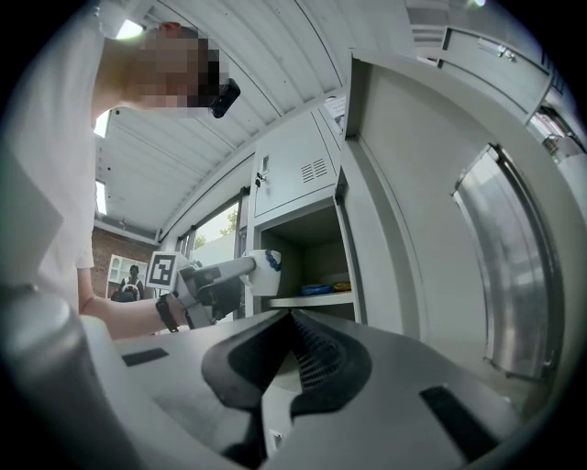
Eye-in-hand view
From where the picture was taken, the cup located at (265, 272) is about 26.7 cm away.
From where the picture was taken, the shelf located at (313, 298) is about 31.4 cm away.
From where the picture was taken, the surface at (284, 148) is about 44.9 cm away.
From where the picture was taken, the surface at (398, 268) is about 9.9 cm away.
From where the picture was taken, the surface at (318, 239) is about 59.2 cm away.
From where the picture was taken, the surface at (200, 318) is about 18.3 cm away.
